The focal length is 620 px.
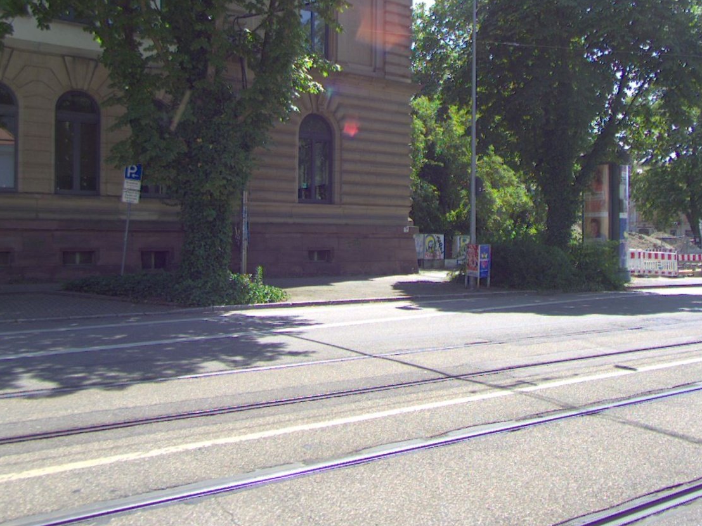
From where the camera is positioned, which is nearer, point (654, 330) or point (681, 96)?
point (654, 330)

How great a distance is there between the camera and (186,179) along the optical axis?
13.6 metres

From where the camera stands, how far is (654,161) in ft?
231

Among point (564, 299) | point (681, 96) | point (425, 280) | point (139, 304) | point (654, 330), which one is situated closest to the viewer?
point (654, 330)

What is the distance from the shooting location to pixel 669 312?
13.1 m

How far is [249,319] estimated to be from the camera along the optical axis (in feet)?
38.2

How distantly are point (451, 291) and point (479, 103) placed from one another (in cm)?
851

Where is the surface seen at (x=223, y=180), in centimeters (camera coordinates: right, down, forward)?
(-286, -176, 1375)

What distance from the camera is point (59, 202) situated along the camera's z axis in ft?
56.9

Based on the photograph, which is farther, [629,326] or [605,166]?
[605,166]

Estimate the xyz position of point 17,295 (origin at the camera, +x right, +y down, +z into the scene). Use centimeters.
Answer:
(-810, 76, 1480)

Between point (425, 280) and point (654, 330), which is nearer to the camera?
point (654, 330)

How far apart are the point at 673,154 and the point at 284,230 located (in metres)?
59.3

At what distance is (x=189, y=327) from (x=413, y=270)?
14.4 m

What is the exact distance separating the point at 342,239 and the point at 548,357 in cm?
1451

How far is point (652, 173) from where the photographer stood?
227 ft

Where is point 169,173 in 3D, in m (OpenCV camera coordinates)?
(-3.95, -1.86, 13.31)

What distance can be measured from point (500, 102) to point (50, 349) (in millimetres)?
16023

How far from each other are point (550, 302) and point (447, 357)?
7.98 m

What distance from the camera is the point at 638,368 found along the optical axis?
748 centimetres

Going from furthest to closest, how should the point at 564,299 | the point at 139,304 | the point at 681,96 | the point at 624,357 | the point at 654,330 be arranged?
1. the point at 681,96
2. the point at 564,299
3. the point at 139,304
4. the point at 654,330
5. the point at 624,357

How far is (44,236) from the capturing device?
17.0m

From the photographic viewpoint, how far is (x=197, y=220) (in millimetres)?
13656
